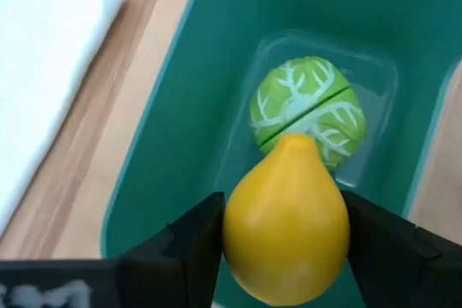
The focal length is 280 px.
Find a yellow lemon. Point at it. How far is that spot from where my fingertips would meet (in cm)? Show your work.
Where the fingertips would meet: pixel (281, 202), depth ≈ 10.9 cm
Yellow lemon: pixel (286, 227), depth ≈ 8.0 cm
Forward = object depth − fingertip depth = 8.0 − 10.9 = -2.9 cm
Right of the fingertips ≈ -0.1 cm
Down from the fingertips ≈ 0.2 cm
Distance = √(forward² + right² + down²) = √((-2.9)² + (-0.1)² + 0.2²) = 2.9 cm
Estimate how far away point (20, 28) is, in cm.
19.2
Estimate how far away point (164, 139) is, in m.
0.114
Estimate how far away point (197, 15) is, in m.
0.110
